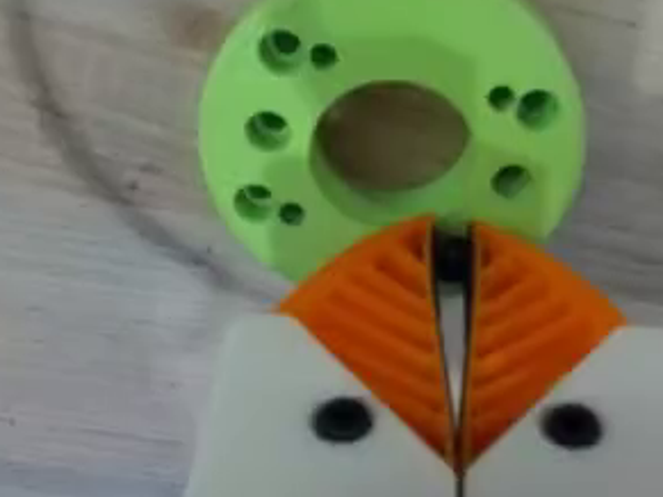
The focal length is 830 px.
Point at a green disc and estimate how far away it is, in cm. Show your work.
Location: (388, 12)
Edges: (199, 135), (570, 73)
Size in the image = sqrt((570 - 199)^2 + (135 - 73)^2) = 376 px
Actual size: about 8.4 cm
Depth = focal length * actual size / size in the image = 830 * 8.4 / 376 = 18.5 cm
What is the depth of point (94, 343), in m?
0.239
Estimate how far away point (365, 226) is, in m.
0.205
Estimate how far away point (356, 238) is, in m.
0.208
